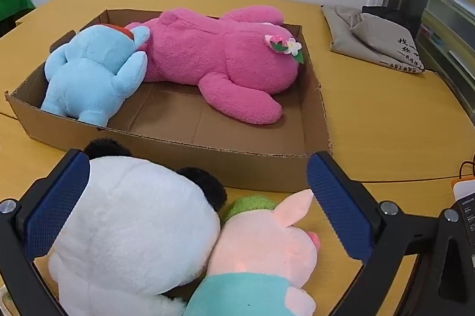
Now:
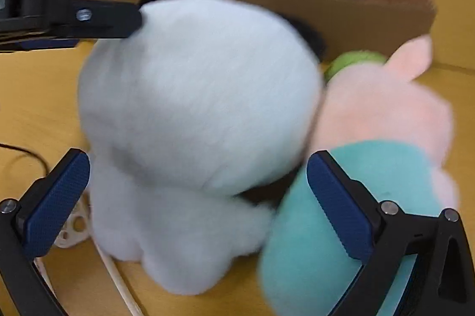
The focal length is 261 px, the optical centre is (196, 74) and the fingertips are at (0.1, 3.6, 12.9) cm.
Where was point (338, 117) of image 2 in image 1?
[227, 254]
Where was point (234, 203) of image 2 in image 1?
[159, 299]
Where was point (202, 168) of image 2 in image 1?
[137, 285]
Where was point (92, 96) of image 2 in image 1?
[63, 232]
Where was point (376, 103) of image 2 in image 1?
[254, 248]
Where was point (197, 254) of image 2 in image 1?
out of view
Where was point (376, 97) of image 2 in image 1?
[254, 244]
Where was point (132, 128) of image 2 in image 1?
[92, 261]
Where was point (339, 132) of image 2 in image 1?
[227, 264]
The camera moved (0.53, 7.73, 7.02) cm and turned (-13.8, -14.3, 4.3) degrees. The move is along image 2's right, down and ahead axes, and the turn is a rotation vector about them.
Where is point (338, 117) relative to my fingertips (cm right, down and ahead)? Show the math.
Same point in image 1: (227, 254)
Lens distortion: too large to triangulate
Depth by eye ≈ 11.9 cm
Right of the camera ≈ 7.3 cm
Down from the camera ≈ 2.2 cm
From the fingertips = (right, down, depth) - fingertips = (7.3, 2.2, 11.9) - (0.1, 3.6, 12.9) = (7.2, -1.4, -1.0) cm
If I closed now, would that point be between the fingertips? no
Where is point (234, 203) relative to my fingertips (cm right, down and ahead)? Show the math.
Same point in image 1: (159, 299)
Lens distortion: too large to triangulate
Depth by eye ≈ 13.1 cm
Right of the camera ≈ 2.1 cm
Down from the camera ≈ 7.2 cm
From the fingertips = (right, down, depth) - fingertips = (2.1, 7.2, 13.1) - (0.1, 3.6, 12.9) = (2.0, 3.6, 0.2) cm
If I closed now, would that point be between the fingertips? no
